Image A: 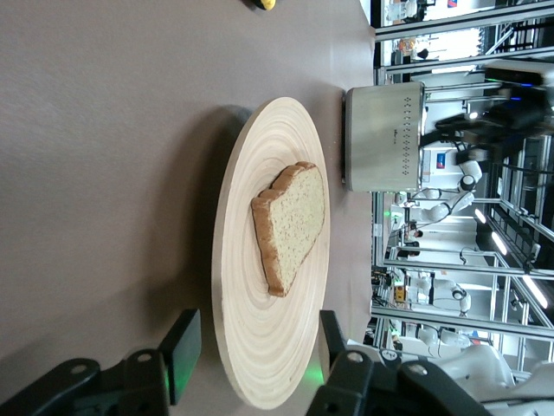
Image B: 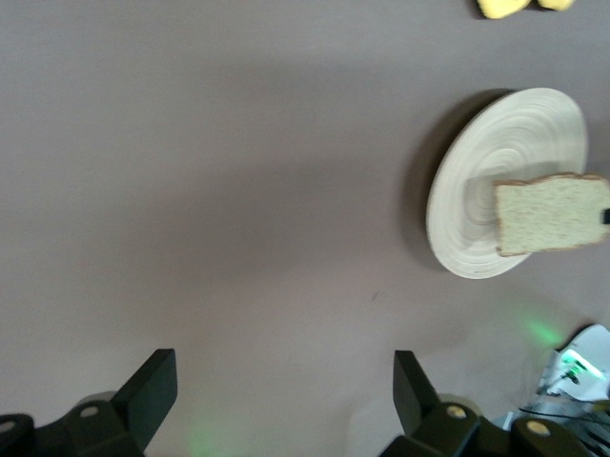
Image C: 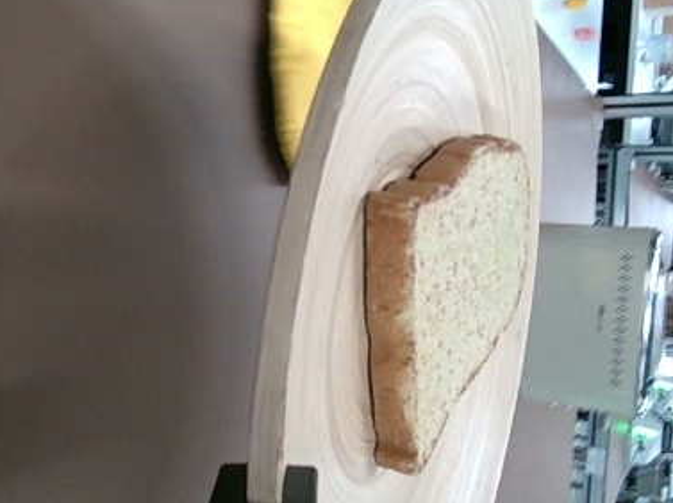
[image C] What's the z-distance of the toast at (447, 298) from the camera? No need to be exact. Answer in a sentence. The camera sees the toast at (447, 298) at a depth of 0.25m.
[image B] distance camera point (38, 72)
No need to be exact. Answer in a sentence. Point (38, 72) lies at roughly 0.32m from the camera.
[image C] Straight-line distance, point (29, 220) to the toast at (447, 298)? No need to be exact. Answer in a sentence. Between point (29, 220) and the toast at (447, 298), the distance is 0.17m.
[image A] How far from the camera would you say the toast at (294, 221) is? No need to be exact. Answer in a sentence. The distance from the camera to the toast at (294, 221) comes out to 0.37m.
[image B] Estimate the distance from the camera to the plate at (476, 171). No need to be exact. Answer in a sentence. The estimated depth of the plate at (476, 171) from the camera is 0.55m.
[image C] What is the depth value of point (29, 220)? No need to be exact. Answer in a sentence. From the lens, point (29, 220) is about 0.28m away.
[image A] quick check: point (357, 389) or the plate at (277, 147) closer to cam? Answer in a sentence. Of point (357, 389) and the plate at (277, 147), the shallower in depth is point (357, 389).
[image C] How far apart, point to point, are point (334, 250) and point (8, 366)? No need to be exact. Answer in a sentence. From point (334, 250) to point (8, 366) it is 0.16m.
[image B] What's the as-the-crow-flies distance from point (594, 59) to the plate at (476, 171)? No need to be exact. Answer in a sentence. The segment joining point (594, 59) and the plate at (476, 171) has a length of 0.26m.
